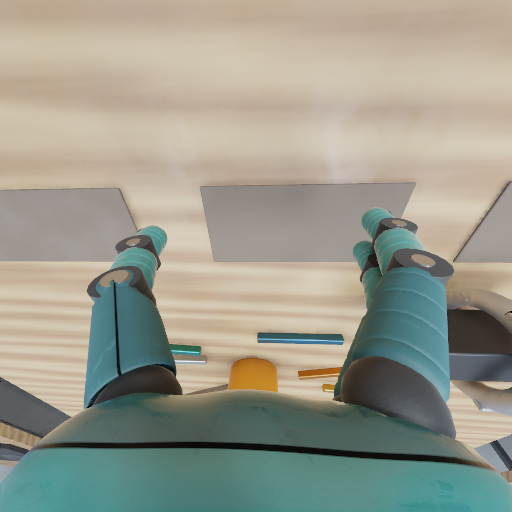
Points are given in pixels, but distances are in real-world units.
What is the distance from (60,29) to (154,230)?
15.2 cm

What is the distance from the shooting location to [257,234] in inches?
8.08

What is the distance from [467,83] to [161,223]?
0.279 m

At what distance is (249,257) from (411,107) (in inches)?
7.42

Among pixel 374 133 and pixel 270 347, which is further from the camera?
pixel 270 347

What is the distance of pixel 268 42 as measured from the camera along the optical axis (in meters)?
0.126

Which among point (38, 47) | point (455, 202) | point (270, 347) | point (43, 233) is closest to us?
point (38, 47)

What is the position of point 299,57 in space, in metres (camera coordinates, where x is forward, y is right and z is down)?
(0.130, 0.030, -0.137)

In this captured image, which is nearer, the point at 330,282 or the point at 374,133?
the point at 374,133

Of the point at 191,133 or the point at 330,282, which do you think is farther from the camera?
the point at 330,282

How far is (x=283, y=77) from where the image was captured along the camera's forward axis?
0.136 meters

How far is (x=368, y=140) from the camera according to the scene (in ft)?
0.510

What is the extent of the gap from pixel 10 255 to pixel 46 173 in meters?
0.145

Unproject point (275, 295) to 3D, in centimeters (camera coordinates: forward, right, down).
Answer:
(26.4, 2.7, 5.6)

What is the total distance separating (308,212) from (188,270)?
0.537 ft

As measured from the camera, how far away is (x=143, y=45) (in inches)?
5.09

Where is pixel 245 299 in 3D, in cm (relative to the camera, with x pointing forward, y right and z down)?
(27.1, -1.5, 6.3)

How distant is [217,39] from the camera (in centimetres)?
12.6

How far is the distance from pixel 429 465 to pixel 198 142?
0.199 metres

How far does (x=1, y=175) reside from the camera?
18.4 cm

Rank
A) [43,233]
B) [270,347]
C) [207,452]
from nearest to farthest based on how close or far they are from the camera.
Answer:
[207,452]
[43,233]
[270,347]

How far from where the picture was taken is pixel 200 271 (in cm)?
24.4

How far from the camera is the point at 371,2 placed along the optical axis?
0.115m
